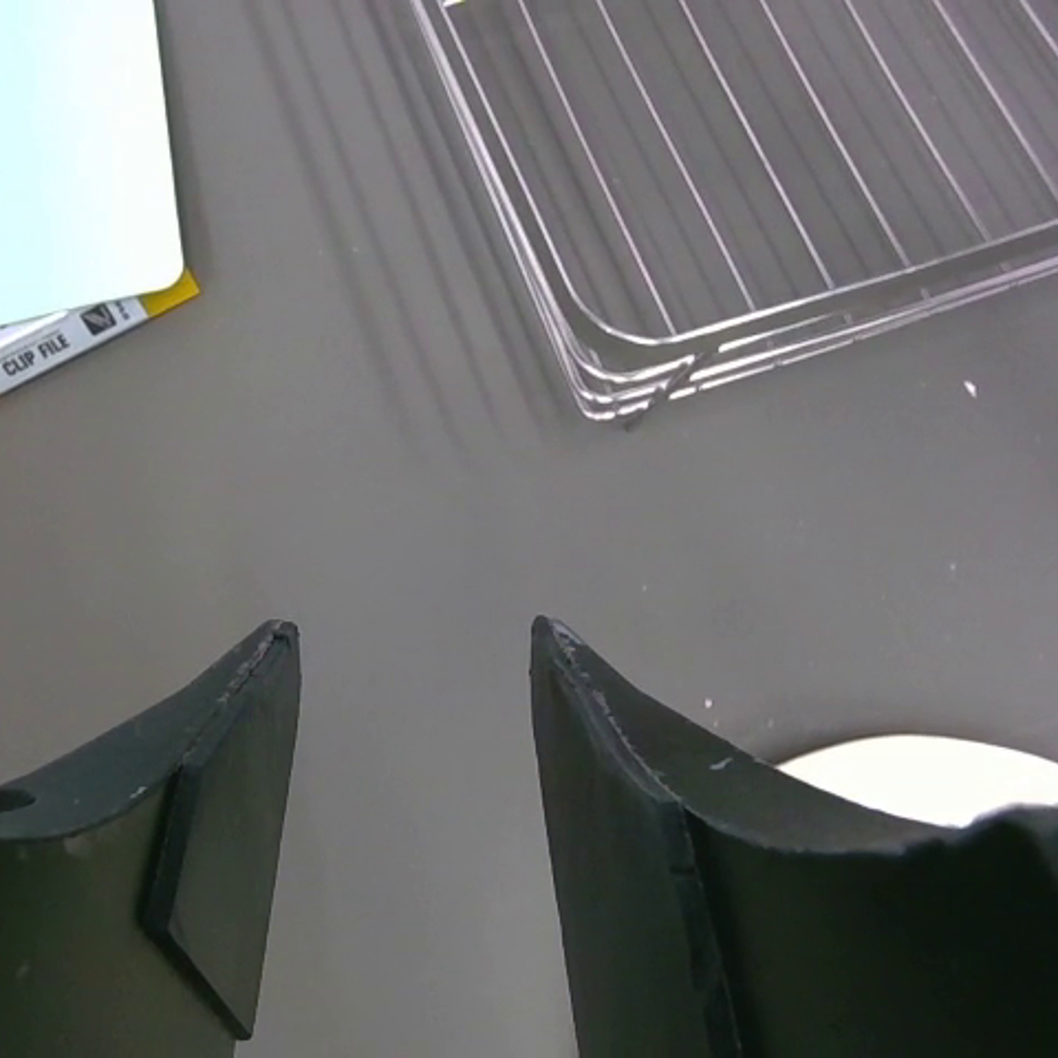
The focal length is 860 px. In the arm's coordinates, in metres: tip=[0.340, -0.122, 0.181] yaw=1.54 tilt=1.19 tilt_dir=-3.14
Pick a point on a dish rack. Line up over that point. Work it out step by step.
Dish rack: at (739, 188)
Where the gripper would land: (454, 728)
Error right in the image: about 0.118 m
Error up in the image: about 0.211 m
Image right, in the arm's axes = (cos(yaw), sin(yaw)) = (cos(1.54), sin(1.54)) = (0.031, 1.000)
Image up, in the arm's axes = (-sin(yaw), cos(yaw)) = (-1.000, 0.031)
Move = error right * image right + error up * image up = 0.118 * (0.031, 1.000) + 0.211 * (-1.000, 0.031) = (-0.207, 0.125) m
Target = tip + move = (0.340, -0.122) + (-0.207, 0.125) = (0.133, 0.003) m
Length of the move = sqrt((-0.207)^2 + 0.125^2) = 0.242 m
Lined up before moving (within 0.02 m)? 0.242 >= 0.02, so no
